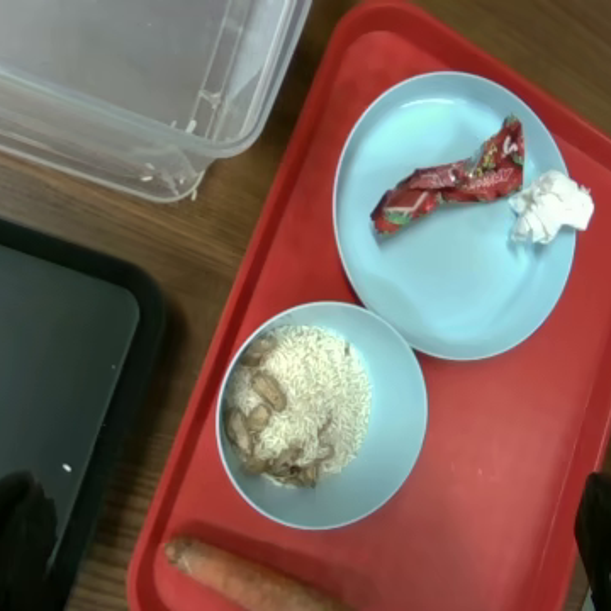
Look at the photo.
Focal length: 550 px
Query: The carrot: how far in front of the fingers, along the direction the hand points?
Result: 130 millimetres
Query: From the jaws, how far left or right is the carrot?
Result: 38 millimetres to the left
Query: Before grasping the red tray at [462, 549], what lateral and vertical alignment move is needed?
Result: 101 millimetres to the right, then 240 millimetres down
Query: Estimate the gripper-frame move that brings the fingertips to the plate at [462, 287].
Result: 99 millimetres to the right, then 79 millimetres down, then 269 millimetres forward
